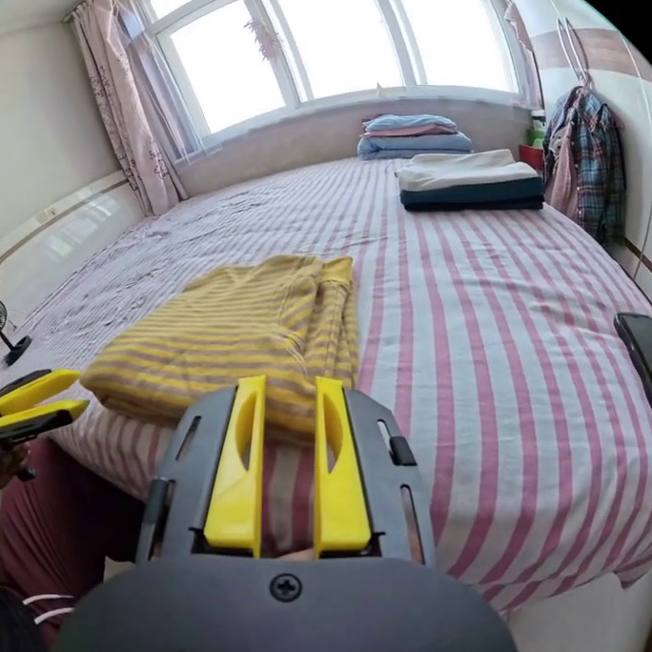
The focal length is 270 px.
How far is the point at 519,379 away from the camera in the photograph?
0.27 meters

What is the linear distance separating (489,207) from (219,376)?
0.85 m

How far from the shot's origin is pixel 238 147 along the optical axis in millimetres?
2299

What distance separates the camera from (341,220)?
844 millimetres

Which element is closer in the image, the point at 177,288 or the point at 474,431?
the point at 474,431

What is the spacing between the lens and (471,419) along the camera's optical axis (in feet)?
0.81

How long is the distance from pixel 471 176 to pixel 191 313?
830 millimetres

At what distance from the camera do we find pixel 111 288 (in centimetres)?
105.0

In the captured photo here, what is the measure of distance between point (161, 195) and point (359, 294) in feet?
9.69

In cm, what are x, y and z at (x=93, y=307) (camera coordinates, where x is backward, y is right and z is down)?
(-91.3, -102.0, -13.8)

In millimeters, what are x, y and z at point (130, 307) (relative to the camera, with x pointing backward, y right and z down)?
(-765, -662, -94)

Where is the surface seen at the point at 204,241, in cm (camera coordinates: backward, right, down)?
(-108.5, -51.7, -39.0)

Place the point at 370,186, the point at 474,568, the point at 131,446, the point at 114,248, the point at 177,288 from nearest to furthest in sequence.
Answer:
the point at 474,568
the point at 131,446
the point at 177,288
the point at 370,186
the point at 114,248

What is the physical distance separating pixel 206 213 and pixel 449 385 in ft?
6.03

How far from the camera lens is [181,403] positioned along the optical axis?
0.26 meters

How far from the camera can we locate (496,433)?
9.02 inches

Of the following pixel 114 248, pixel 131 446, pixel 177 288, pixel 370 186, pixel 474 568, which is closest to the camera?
pixel 474 568

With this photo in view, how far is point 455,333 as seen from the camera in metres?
0.34

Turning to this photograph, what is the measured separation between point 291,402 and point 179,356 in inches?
7.10

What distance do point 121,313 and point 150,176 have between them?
244.4 cm

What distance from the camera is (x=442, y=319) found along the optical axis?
37.1 centimetres

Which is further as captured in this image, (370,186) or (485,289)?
(370,186)
